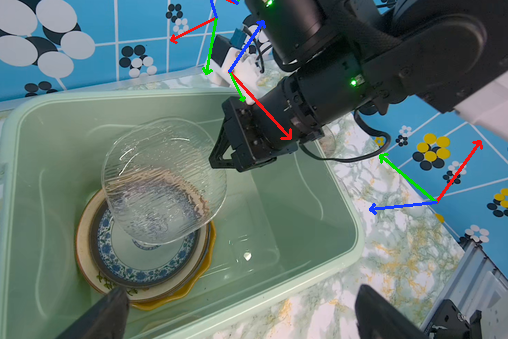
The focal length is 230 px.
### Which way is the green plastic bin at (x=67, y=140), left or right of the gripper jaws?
left

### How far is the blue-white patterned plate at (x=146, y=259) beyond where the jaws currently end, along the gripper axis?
18.8 cm

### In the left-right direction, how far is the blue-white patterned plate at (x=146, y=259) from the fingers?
13.6 cm left

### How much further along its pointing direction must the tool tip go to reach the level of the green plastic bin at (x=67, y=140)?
20.5 cm

